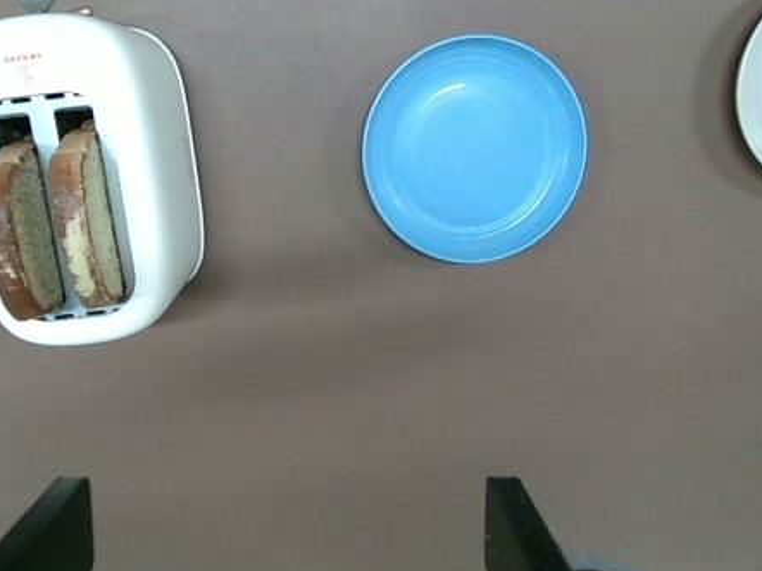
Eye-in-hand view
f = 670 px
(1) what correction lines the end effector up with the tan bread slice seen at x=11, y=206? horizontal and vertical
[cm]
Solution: Needs 17.7cm to the left and 6.1cm up to point at the tan bread slice seen at x=11, y=206.
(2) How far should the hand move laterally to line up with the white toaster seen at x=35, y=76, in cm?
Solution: Roughly 18.0cm to the left for the white toaster.
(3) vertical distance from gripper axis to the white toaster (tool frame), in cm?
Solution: 14.2cm up in the wrist view.
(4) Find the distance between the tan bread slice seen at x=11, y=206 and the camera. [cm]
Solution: The camera is 38.6cm from the tan bread slice seen at x=11, y=206.
